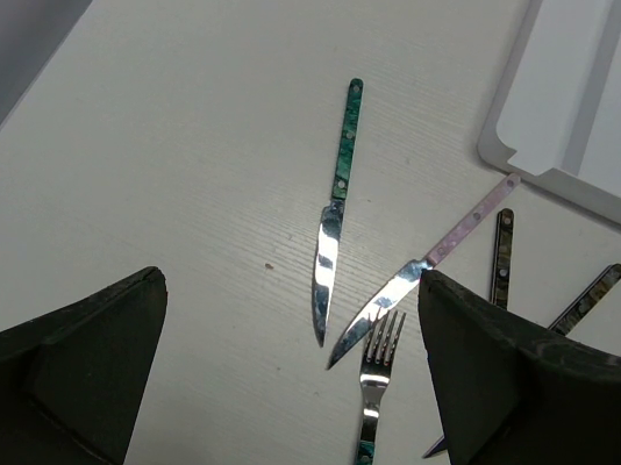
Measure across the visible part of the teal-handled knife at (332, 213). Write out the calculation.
True span ~ 22.3 cm
Endpoints: (315, 330), (353, 79)
Span in the image = sqrt((353 - 315)**2 + (330 - 79)**2) = 254 px
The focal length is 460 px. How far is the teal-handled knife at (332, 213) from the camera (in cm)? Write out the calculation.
Distance from the camera = focal length * true span / span in the image = 460 * 22.3 / 254 = 40.4 cm
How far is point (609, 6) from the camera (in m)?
0.462
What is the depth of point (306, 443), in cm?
33.8
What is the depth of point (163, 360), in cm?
34.3
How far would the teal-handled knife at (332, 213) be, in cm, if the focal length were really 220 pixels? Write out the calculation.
Distance from the camera = focal length * true span / span in the image = 220 * 22.3 / 254 = 19.3 cm
